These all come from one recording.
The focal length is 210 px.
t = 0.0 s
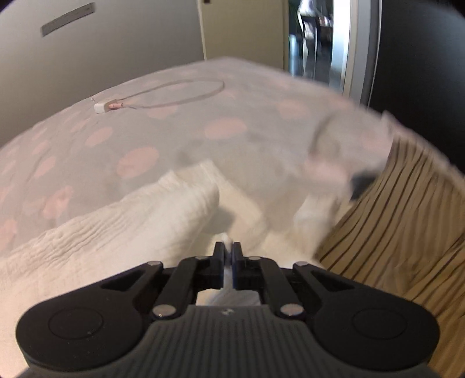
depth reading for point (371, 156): 0.284 metres
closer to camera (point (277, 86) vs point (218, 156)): point (218, 156)
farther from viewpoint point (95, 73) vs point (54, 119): point (95, 73)
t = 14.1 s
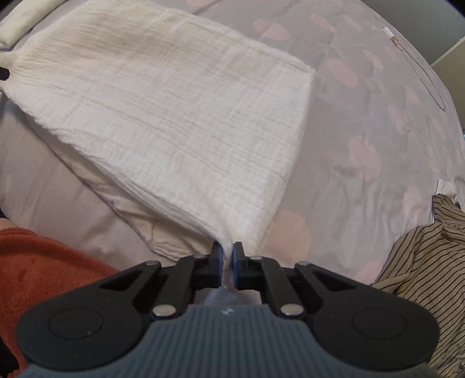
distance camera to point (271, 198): 0.192 metres
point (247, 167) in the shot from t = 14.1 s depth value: 0.202 metres
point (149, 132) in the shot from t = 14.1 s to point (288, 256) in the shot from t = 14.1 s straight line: 0.187 metres
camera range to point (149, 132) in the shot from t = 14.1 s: 0.194 metres
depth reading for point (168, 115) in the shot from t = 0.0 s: 0.416 metres
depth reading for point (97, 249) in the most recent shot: 0.182 metres
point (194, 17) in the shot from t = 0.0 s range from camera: 1.202 metres
